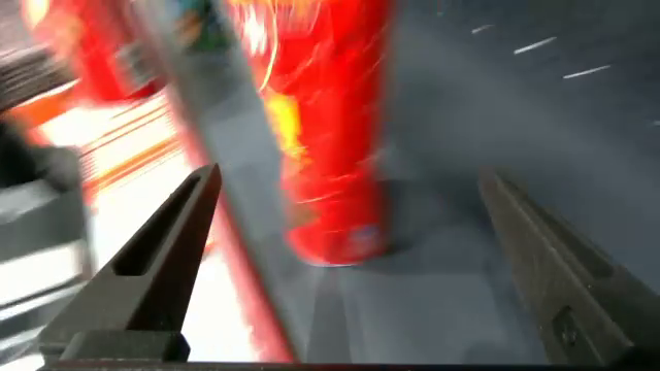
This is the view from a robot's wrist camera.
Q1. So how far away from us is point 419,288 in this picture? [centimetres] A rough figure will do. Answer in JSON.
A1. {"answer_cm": 22}

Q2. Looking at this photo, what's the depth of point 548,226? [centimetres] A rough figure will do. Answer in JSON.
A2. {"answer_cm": 9}

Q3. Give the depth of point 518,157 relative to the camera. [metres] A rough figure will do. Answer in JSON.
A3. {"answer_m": 0.29}

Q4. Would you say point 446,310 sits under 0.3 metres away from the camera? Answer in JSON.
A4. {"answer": true}

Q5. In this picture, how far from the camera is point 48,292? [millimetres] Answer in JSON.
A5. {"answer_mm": 357}

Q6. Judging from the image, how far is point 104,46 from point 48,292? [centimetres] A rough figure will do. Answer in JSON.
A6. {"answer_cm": 27}

